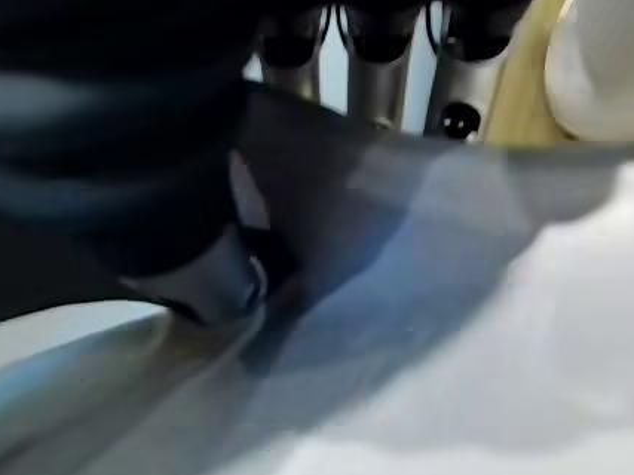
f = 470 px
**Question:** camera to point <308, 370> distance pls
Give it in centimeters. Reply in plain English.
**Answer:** Measured from the camera, point <308, 370> is 11.2 cm away.

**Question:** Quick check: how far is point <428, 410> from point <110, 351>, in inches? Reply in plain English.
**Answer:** Point <428, 410> and point <110, 351> are 3.2 in apart.

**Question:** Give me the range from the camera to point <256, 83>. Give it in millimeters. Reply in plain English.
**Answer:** Measured from the camera, point <256, 83> is 114 mm away.

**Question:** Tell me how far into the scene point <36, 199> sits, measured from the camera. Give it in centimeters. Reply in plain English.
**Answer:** Relative to the camera, point <36, 199> sits at a depth of 6.3 cm.

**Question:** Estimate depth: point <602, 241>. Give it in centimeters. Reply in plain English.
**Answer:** The distance between the lens and point <602, 241> is 13.3 cm.

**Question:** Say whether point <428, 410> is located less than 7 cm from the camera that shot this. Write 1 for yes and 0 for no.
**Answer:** 0

